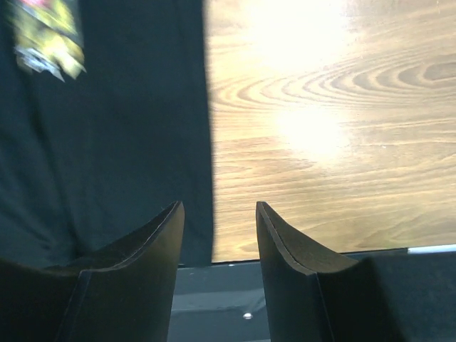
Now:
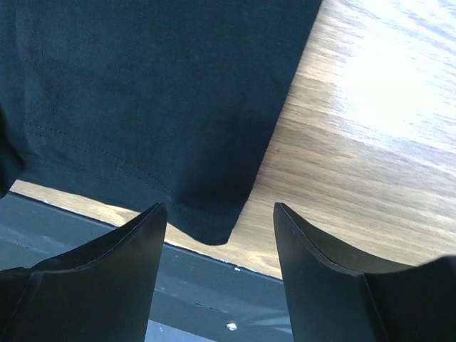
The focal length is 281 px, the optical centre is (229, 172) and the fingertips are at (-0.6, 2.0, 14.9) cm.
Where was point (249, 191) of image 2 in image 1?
[214, 206]
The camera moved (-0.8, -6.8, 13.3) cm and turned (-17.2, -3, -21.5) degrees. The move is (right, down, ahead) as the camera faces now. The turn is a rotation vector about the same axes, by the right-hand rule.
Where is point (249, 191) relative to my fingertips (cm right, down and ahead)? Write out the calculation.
Same point in image 1: (214, 206)
Lens distortion: small
Corrected for the turn = (214, 206) rotated by (17.2, 3, 21.5) degrees = (233, 118)
Parallax in y = 118 - 191 = -73 px
Pixels from centre = 118 - 172 = -54 px
Depth = (focal length * move down - pixels from centre * move ahead) / parallax = (281 * (-6.8) - (-54) * 13.3) / (-73) = (-1910.8 - (-718.2)) / (-73) = -1192.6 / (-73) = 16.3 cm
Right of the camera = (x - centre x) * depth / focal length = (249 - 229) * 16.3 / 281 = 1.2 cm
Down from the camera = (y - centre y) * depth / focal length = (191 - 172) * 16.3 / 281 = 1.1 cm
Offset = (right, down, depth) - fingertips = (1.2, 1.1, 16.3) - (-0.6, 2.0, 14.9) = (1.8, -0.9, 1.4) cm
Between the fingers? no
